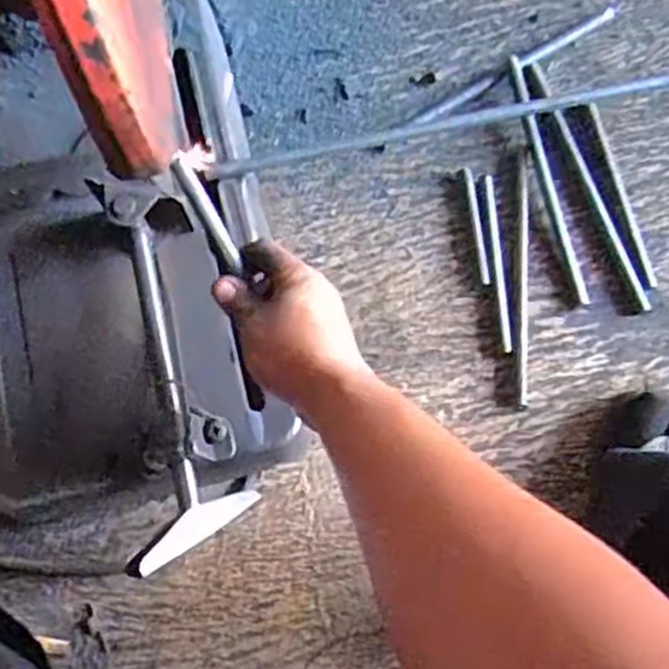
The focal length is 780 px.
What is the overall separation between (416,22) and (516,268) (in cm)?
27.0

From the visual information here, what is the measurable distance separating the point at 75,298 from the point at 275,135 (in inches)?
9.66

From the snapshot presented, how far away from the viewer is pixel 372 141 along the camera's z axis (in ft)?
2.402

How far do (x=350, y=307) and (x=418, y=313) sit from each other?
0.198ft

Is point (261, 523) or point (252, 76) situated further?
point (252, 76)

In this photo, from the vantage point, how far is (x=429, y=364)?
679 mm

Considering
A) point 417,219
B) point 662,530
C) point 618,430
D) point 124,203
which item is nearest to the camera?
point 662,530

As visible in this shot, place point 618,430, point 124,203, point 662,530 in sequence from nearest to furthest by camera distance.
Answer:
point 662,530 < point 124,203 < point 618,430

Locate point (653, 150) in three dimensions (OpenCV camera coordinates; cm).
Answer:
(29.4, -16.9, 72.2)

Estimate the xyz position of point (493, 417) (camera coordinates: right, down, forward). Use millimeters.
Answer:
(136, 71, 665)

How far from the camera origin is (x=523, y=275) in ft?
2.272

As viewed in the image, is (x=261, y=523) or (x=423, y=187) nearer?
(x=261, y=523)

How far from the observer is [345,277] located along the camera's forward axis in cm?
70.0

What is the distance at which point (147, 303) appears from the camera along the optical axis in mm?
591

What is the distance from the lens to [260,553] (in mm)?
642

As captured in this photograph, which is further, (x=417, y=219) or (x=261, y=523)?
(x=417, y=219)

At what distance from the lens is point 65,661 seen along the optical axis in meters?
0.620

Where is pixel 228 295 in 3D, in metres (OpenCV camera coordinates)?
(-0.066, -0.024, 0.484)

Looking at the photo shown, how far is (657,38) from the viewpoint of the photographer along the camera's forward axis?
74.9 cm

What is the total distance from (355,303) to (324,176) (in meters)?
0.126

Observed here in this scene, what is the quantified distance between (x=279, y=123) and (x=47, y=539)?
0.427m

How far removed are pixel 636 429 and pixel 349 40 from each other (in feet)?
1.477

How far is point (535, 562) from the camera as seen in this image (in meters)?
0.276
